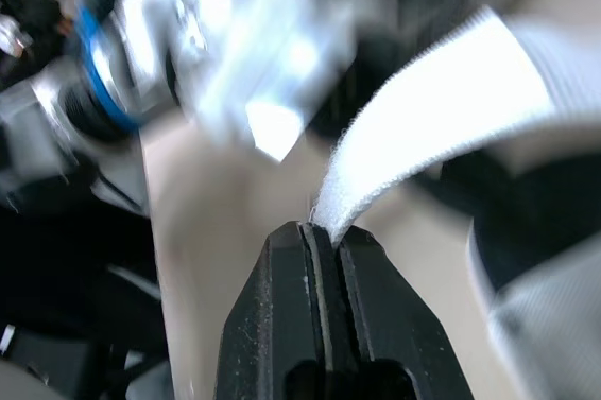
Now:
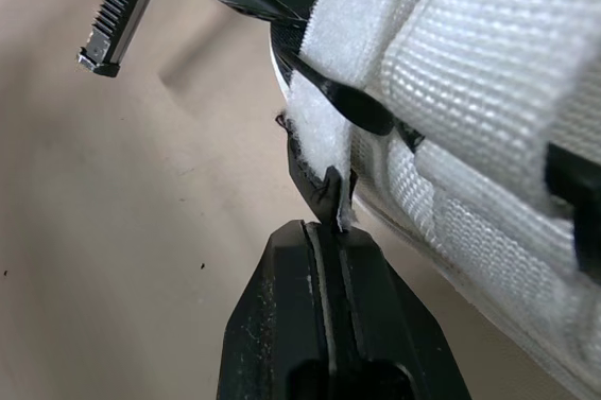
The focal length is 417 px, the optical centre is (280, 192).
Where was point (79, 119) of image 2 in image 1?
hidden
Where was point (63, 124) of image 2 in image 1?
[260, 235]
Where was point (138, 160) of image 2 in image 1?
hidden
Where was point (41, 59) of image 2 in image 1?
[246, 172]
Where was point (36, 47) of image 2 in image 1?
[242, 159]
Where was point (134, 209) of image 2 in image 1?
hidden
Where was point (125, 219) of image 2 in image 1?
hidden
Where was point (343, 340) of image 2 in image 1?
on the gripper
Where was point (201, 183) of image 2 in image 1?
hidden
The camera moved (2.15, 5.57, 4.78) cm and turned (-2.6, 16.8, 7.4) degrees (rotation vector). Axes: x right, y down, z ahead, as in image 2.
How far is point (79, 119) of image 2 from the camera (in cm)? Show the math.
Match in image 1: hidden, so can't triangulate
Depth by eye ~ 20.1 cm
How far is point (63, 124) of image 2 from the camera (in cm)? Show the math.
Match in image 1: (260, 235)
Lens distortion: small
Corrected for the turn = (260, 235) rotated by (2.6, -16.8, -7.4) degrees = (138, 228)
Shift in y = 228 - 124 = 104 px
Pixels from centre = 228 - 192 = 36 px
Depth = (focal length * move down - pixels from centre * move ahead) / shift = (417 * 5.57 - 36 * 4.78) / 104 = (2322.69 - 172.08) / 104 = 2150.61 / 104 = 20.7 cm
